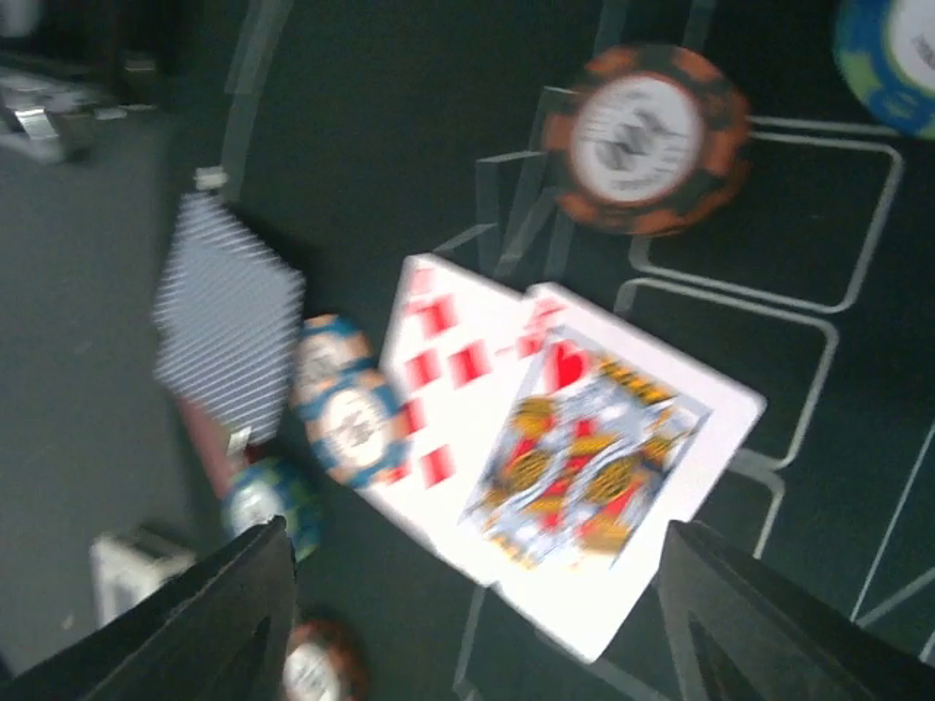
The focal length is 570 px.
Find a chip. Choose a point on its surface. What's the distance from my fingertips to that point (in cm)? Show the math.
Where the fingertips would meet: pixel (478, 551), depth ≈ 9.6 cm
Chip: pixel (647, 138), depth ≈ 12.1 cm
Ahead = object depth - fingertip depth = 12.1 - 9.6 = 2.5 cm
Right of the fingertips ≈ 3.7 cm
Down from the fingertips ≈ -7.9 cm
Straight-line distance = sqrt(ahead^2 + right^2 + down^2) = sqrt(2.5^2 + 3.7^2 + (-7.9)^2) = 9.1 cm
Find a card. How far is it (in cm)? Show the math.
Location: (446, 361)
Opposite edges: (428, 545), (454, 266)
Apparent size = sqrt((454 - 428)^2 + (545 - 266)^2) = 280 px
Actual size ≈ 9.1 cm
Distance = focal length * actual size / apparent size = 570 * 9.1 / 280 = 18.5 cm
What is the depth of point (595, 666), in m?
0.156
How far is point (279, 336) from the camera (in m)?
0.201
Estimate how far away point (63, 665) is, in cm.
5.3
